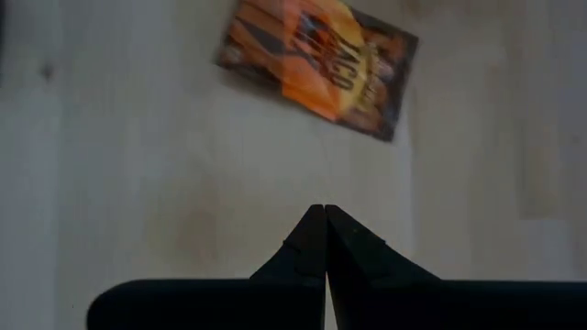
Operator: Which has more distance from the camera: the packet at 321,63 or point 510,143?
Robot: point 510,143
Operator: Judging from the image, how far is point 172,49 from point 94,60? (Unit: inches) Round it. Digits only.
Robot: 2
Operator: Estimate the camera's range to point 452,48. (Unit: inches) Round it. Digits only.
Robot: 9
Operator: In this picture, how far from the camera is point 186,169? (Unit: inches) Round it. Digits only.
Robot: 7
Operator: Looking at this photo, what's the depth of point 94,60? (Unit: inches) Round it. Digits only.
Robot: 7
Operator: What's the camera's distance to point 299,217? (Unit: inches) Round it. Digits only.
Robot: 7
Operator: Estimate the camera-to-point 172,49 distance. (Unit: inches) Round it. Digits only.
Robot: 7
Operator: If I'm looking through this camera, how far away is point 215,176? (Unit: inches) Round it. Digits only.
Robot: 7
